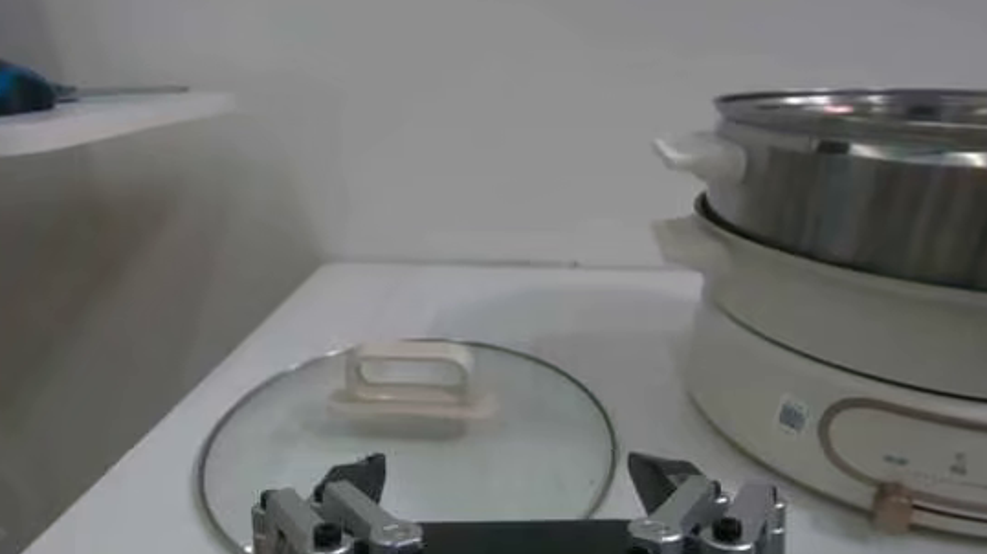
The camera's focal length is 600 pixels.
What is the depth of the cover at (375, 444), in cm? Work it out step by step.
Physical size ~ 28.8 cm
Edge pixels: (195, 471), (606, 411)
Size in pixels = sqrt((606 - 195)**2 + (471 - 411)**2) = 415 px
Distance = focal length * physical size / size in pixels = 600 * 28.8 / 415 = 41.6 cm
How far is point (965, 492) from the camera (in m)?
0.311
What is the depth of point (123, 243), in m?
0.787
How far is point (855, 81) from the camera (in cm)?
63.9
